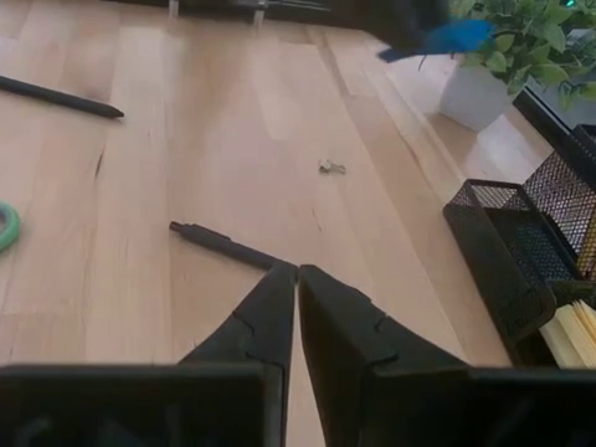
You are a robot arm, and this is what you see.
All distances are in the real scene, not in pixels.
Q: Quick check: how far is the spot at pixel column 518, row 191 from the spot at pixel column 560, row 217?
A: 3.7 cm
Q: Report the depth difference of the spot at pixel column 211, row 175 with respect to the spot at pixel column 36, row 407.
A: 28.7 cm
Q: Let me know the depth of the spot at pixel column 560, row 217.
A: 33.1 cm
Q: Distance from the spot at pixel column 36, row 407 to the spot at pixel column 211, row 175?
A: 29.6 cm
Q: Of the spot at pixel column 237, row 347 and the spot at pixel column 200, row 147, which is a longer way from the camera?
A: The spot at pixel column 200, row 147
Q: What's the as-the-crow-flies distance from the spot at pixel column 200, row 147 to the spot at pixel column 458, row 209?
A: 22.1 cm
